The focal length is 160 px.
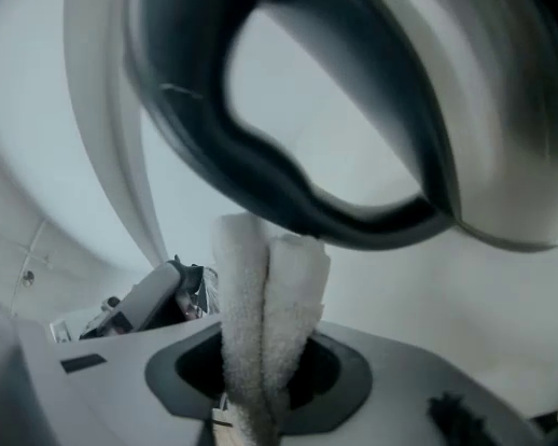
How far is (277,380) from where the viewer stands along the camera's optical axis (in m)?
0.062

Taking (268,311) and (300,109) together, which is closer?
(268,311)

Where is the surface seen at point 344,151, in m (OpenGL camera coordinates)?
(0.117, 0.128, -0.273)

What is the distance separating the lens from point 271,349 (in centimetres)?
6.5

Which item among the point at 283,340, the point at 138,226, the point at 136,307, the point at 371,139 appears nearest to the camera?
the point at 283,340

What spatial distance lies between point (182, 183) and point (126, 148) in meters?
0.298

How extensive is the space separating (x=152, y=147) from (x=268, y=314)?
0.736m

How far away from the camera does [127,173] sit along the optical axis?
59.4 centimetres

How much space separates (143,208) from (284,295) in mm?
1142

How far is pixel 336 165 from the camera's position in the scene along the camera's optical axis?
285mm

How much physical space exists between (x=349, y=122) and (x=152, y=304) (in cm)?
39.5

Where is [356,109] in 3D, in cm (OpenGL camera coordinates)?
(15.1, 21.8, -26.9)

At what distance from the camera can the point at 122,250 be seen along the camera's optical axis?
3.616ft

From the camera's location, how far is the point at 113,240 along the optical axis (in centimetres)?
92.5

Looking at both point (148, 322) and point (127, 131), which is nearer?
point (148, 322)

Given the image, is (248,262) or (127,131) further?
(127,131)

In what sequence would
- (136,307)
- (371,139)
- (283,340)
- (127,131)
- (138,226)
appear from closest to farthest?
(283,340) → (136,307) → (371,139) → (127,131) → (138,226)

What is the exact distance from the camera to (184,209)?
0.836 metres

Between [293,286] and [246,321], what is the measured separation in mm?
28

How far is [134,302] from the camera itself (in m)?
0.096

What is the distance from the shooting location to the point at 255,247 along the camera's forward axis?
79 mm

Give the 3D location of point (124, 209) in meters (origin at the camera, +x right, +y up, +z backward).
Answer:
(-0.866, 0.088, -0.687)

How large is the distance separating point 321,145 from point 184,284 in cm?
37.5
